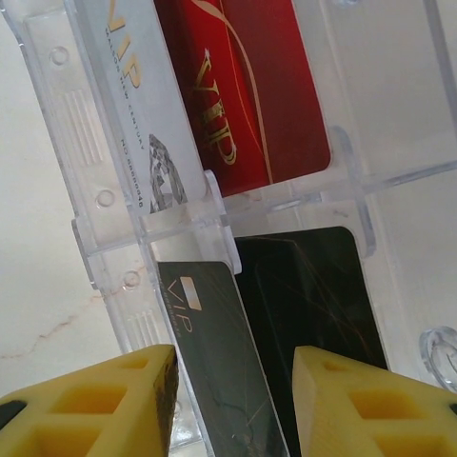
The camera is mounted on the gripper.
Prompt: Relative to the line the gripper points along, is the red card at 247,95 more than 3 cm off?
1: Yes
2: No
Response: 1: Yes

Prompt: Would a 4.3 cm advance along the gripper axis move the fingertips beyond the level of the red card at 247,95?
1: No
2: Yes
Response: 2: Yes

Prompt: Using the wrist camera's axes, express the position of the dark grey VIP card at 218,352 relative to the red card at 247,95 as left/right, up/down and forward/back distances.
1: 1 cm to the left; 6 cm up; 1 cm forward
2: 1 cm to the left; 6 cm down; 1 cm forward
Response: 2: 1 cm to the left; 6 cm down; 1 cm forward

